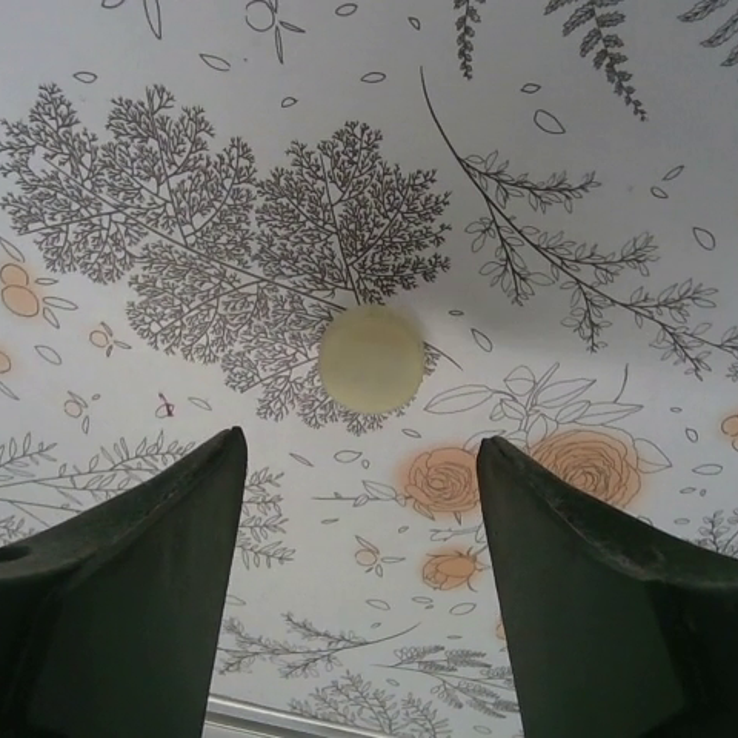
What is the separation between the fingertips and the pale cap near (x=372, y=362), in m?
approx. 0.029 m
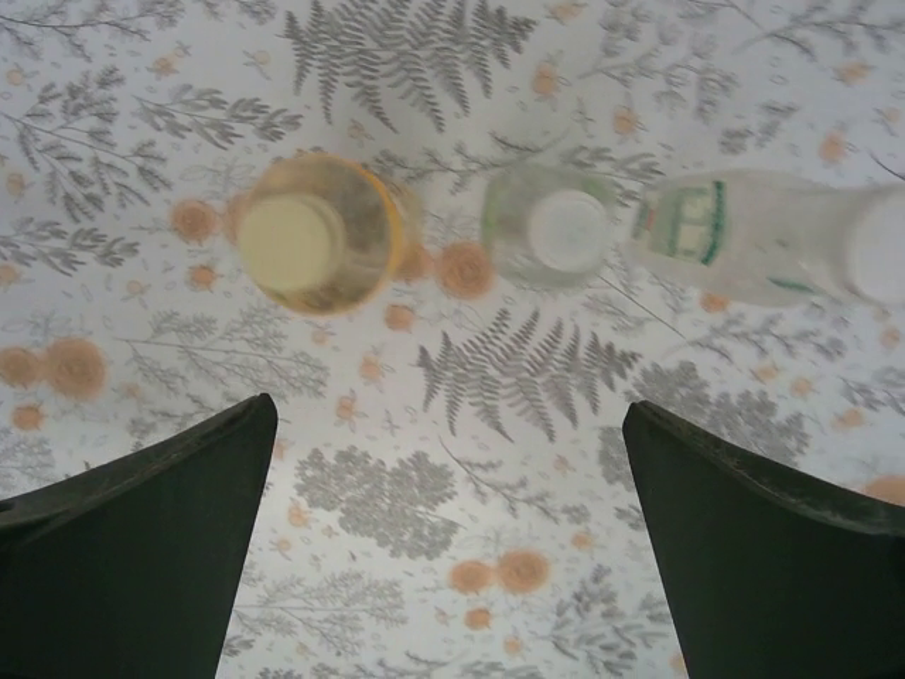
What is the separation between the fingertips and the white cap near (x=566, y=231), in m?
approx. 0.106 m
